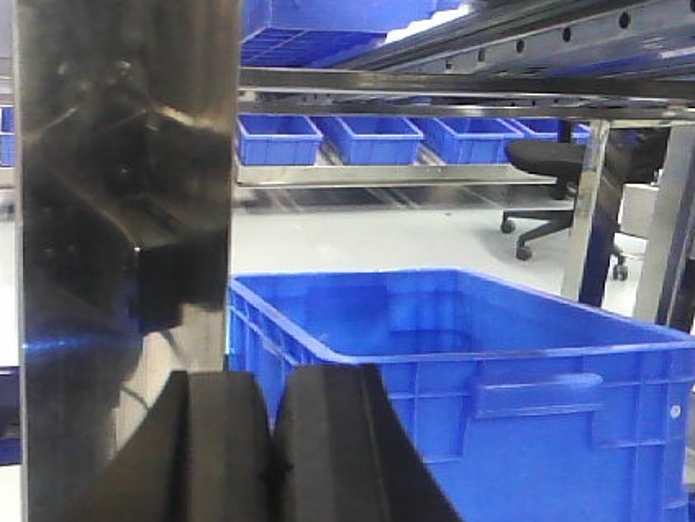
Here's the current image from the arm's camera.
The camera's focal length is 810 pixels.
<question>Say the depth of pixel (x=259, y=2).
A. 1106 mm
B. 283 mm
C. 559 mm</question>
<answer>C</answer>
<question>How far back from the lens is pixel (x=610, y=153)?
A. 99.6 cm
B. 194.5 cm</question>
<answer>A</answer>
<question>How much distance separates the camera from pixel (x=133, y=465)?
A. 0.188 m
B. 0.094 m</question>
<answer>B</answer>
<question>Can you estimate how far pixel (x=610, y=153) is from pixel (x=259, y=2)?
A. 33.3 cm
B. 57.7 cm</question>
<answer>B</answer>
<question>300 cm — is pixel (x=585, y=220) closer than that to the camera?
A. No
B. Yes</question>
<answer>B</answer>
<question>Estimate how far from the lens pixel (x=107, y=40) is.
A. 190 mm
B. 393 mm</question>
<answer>A</answer>
